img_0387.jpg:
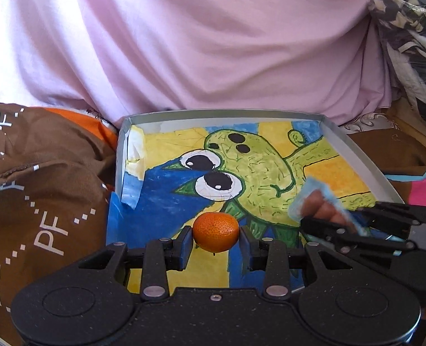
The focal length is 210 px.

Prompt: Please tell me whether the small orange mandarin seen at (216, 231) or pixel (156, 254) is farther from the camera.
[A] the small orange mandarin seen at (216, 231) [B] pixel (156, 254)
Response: [A] the small orange mandarin seen at (216, 231)

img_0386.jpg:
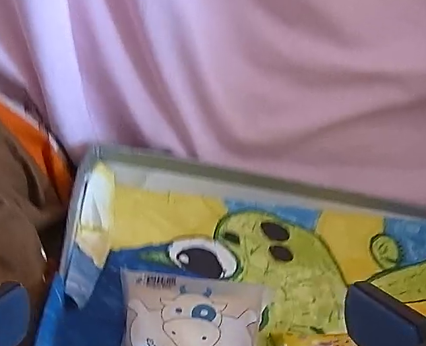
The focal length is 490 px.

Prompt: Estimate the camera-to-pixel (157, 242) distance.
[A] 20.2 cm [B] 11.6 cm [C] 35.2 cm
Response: [C] 35.2 cm

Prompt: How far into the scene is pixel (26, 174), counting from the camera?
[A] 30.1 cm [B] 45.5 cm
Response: [A] 30.1 cm

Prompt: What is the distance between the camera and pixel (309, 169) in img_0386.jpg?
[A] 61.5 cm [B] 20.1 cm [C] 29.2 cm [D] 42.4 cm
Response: [D] 42.4 cm

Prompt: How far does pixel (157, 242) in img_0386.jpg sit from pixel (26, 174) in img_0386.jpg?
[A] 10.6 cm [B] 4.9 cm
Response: [A] 10.6 cm

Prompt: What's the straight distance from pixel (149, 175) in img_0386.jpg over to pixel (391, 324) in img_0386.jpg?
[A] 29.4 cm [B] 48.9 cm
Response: [A] 29.4 cm

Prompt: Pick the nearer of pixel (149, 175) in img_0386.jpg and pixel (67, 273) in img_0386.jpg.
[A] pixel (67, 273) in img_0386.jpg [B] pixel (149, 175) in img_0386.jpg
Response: [A] pixel (67, 273) in img_0386.jpg

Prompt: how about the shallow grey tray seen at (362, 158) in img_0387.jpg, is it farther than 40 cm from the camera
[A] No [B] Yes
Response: [A] No

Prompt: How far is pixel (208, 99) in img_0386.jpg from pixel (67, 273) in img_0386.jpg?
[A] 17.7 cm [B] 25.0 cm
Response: [A] 17.7 cm

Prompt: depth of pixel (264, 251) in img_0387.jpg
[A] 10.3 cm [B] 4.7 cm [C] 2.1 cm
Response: [A] 10.3 cm

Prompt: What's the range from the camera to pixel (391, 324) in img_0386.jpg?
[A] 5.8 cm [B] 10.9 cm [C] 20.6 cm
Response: [B] 10.9 cm

